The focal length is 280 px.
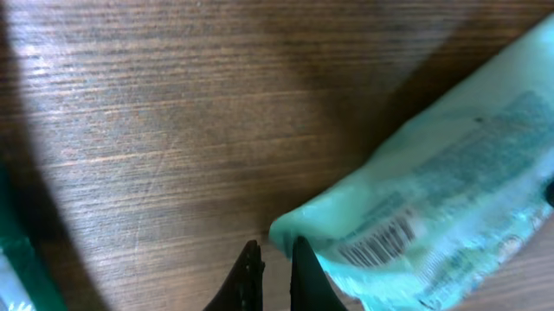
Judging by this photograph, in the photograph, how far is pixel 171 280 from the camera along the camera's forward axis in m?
0.103

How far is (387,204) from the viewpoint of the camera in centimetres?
9.1

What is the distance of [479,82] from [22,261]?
0.147 m

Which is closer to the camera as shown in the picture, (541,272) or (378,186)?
(378,186)

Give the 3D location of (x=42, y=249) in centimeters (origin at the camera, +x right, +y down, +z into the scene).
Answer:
(-7.4, 2.9, 8.7)

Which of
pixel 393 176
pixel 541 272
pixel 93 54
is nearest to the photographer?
pixel 93 54

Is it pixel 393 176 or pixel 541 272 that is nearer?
pixel 393 176

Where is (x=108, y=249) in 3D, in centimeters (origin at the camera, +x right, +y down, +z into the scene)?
(-5.6, 3.1, 9.3)

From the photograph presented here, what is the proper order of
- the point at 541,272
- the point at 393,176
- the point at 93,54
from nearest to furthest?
the point at 93,54 → the point at 393,176 → the point at 541,272

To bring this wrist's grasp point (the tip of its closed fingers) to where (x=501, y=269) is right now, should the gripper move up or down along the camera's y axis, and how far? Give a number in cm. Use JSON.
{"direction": "down", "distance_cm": 2.6}

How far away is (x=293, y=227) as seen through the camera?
0.099m

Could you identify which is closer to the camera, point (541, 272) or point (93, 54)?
point (93, 54)

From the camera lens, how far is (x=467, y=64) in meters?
0.095

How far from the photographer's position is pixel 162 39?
7.3 centimetres

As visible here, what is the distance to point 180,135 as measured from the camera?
0.273 ft

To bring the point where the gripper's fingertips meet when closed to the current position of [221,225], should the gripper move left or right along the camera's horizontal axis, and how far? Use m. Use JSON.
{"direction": "left", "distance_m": 0.019}

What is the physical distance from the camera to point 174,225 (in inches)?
3.71

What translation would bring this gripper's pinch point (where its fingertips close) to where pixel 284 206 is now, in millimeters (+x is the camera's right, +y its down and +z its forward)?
(3, -16, 5)

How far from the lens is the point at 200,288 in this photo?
107 mm

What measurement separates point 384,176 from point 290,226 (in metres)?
0.037

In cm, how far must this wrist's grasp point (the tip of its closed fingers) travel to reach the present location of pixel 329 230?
2.0

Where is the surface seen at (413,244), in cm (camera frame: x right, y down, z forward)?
(4.4, 2.9, 9.1)

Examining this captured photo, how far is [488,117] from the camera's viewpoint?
0.087 meters

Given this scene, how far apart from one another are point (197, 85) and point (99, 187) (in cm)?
4.3

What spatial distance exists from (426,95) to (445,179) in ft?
0.096

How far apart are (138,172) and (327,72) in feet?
0.214

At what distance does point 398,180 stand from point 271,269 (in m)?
0.059
